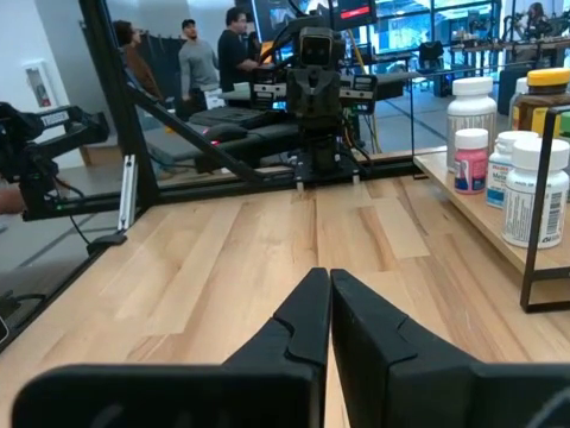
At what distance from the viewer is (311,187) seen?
2.460 ft

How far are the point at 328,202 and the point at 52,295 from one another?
0.424 metres

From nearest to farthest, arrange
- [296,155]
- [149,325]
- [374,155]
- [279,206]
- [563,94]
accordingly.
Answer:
[149,325]
[563,94]
[279,206]
[374,155]
[296,155]

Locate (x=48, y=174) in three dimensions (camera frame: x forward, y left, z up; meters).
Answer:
(0.820, 0.497, 0.083)

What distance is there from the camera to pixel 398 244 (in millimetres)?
489

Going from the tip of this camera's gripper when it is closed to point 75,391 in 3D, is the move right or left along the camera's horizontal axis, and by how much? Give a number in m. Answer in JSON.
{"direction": "left", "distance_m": 0.033}

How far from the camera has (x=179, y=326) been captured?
0.399 meters

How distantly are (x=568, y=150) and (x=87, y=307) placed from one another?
0.524m

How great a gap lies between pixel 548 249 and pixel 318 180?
43.7 cm

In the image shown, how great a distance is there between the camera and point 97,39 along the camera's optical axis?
0.678 m

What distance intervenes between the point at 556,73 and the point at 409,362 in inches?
21.03

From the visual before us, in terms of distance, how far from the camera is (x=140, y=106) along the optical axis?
0.716 metres

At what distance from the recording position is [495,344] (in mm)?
310

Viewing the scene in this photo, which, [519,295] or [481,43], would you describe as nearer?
[519,295]

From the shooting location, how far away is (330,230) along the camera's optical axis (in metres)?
0.561

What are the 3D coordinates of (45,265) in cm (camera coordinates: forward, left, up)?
(59.2, 36.4, -7.9)

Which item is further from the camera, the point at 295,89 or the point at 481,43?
the point at 481,43

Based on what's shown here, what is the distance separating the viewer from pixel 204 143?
735mm

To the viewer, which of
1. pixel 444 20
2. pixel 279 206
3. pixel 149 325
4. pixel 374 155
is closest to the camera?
pixel 149 325

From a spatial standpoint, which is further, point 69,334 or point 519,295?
point 69,334

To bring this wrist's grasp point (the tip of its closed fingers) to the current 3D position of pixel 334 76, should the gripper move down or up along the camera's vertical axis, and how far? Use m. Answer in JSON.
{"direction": "up", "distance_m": 0.212}

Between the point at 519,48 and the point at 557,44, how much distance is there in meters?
0.321

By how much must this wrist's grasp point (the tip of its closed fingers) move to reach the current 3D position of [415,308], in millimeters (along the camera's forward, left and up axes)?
(259, -112, -72)

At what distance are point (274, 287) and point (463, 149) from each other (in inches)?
11.49

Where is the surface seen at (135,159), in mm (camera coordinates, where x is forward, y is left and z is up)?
(752, 287, 104)

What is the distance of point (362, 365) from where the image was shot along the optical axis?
7.1 cm

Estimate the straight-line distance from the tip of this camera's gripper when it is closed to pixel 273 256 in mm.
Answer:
406
